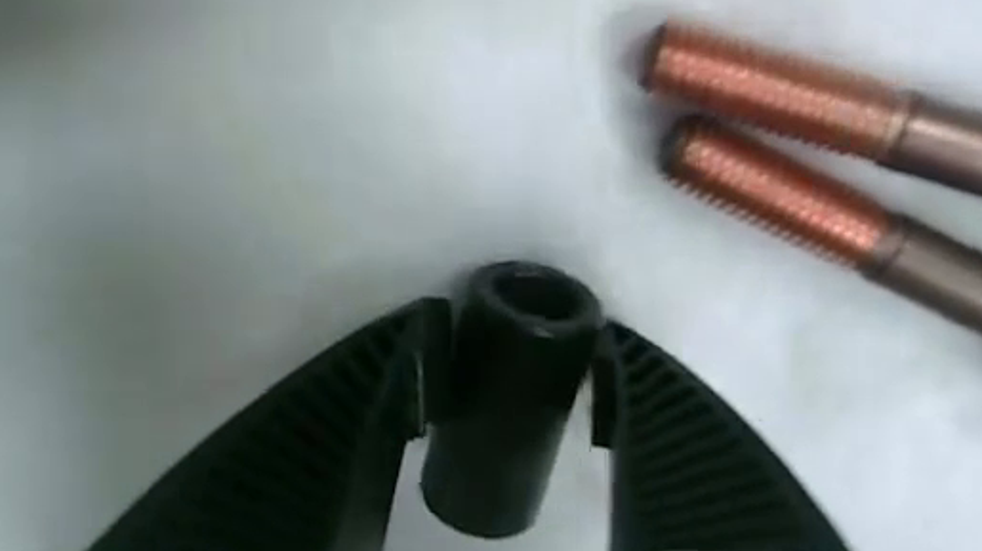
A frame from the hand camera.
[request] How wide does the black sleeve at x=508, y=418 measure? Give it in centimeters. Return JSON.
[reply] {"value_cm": 1.8}
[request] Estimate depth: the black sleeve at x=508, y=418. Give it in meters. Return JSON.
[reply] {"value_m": 0.113}
